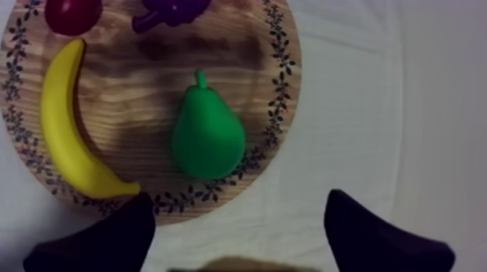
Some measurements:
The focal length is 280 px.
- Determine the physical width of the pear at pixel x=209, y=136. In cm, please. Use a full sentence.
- Side to side, the width of the pear at pixel x=209, y=136 is about 5.6 centimeters.
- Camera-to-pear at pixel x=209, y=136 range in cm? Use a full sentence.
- From the viewpoint of this photo, the pear at pixel x=209, y=136 is 21.0 centimeters away.
